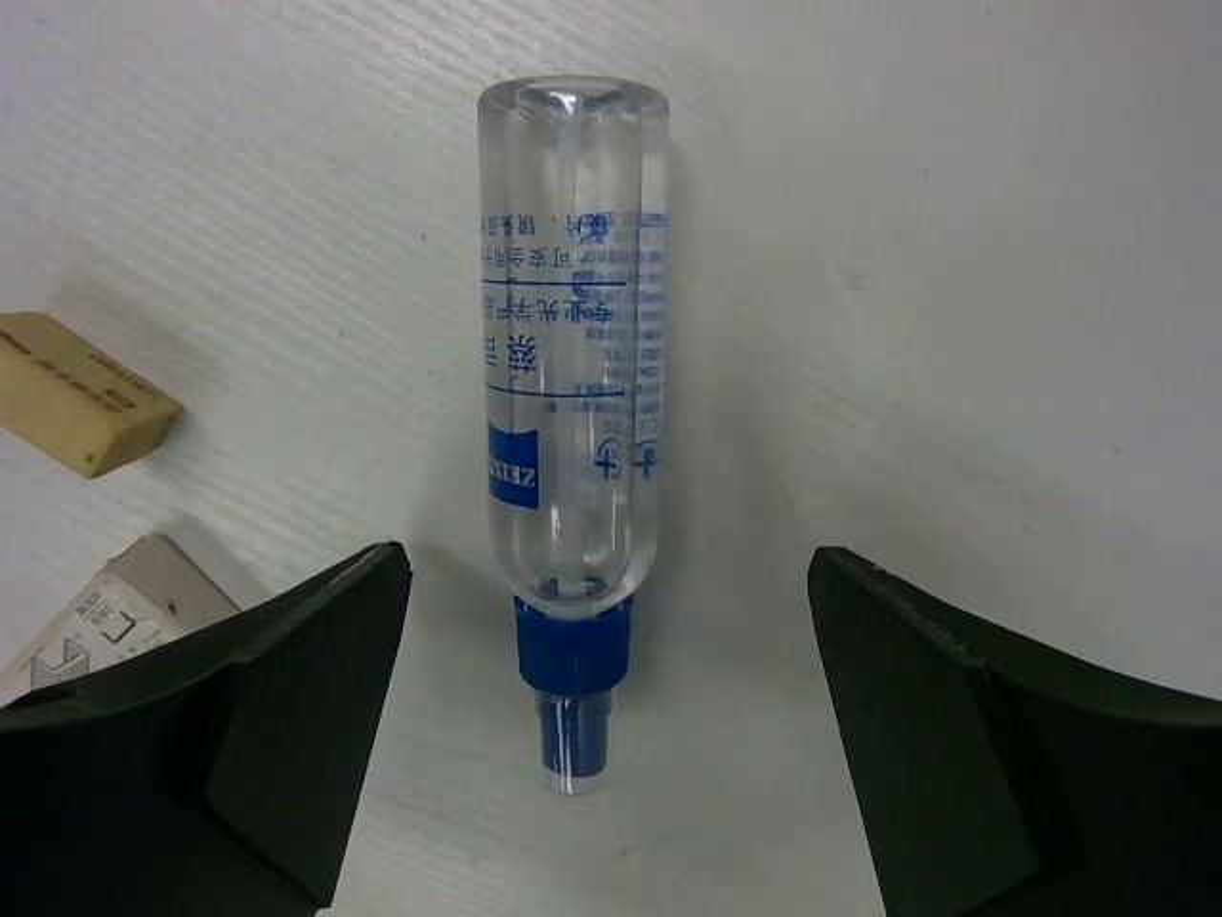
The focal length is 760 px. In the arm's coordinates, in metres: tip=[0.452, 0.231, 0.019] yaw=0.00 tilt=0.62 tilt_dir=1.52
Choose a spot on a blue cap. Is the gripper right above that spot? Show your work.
Blue cap: at (575, 650)
Where the gripper would land: (604, 560)
Gap right in the picture ~ -0.006 m
Gap up in the picture ~ -0.012 m
Picture right, in the arm's axes = (cos(yaw), sin(yaw)) = (cos(0.00), sin(0.00)) = (1.000, 0.000)
Picture up, in the arm's axes = (-sin(yaw), cos(yaw)) = (0.000, 1.000)
Move = gap right * picture right + gap up * picture up = -0.006 * (1.000, 0.000) + (-0.012) * (0.000, 1.000) = (-0.006, -0.012) m
Goal = tip + move = (0.452, 0.231) + (-0.006, -0.012) = (0.446, 0.219) m
Distance to move = sqrt((-0.006)**2 + (-0.012)**2) = 0.013 m
Lined up (within 0.02 m)? 0.013 < 0.02, so yes
